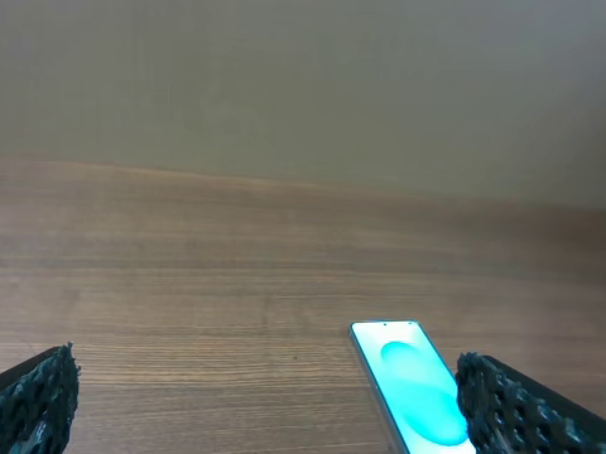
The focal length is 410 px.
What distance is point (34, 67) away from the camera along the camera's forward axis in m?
0.490

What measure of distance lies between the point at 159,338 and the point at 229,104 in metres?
0.359

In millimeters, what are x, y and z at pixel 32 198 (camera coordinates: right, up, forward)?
(-315, 33, 454)

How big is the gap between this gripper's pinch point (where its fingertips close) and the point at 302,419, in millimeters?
210

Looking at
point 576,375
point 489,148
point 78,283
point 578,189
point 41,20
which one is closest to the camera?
point 78,283

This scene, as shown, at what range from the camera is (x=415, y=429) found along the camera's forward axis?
0.285 meters

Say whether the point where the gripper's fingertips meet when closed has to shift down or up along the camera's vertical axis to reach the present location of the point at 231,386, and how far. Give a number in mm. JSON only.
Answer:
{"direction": "down", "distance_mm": 81}

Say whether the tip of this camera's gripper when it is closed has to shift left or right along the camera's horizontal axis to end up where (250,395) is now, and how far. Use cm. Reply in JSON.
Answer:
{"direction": "left", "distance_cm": 3.1}

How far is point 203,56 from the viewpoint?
526 mm

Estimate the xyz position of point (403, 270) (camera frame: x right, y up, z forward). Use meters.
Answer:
(0.114, -0.050, 0.479)

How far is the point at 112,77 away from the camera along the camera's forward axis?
51.6cm

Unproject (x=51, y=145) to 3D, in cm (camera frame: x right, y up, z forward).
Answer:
(-34.8, 11.3, 54.1)

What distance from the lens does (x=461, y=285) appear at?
18.64 inches

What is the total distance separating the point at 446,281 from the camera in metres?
0.475

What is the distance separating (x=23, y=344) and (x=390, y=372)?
27.7cm

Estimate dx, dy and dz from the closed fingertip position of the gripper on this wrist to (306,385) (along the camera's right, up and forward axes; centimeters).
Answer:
(0.9, -8.5, 21.2)

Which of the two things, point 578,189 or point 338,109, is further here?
point 578,189

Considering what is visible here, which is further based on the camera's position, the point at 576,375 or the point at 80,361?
the point at 576,375

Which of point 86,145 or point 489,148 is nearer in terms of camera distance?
point 86,145

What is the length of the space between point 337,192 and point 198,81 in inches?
10.15

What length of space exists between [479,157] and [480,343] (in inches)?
15.55

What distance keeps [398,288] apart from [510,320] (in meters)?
0.117

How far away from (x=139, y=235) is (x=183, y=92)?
8.66 inches

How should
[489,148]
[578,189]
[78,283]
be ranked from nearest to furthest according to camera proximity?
[78,283] → [489,148] → [578,189]

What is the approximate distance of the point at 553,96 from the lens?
0.661 meters

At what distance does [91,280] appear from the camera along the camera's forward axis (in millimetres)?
358

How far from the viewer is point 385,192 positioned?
674mm
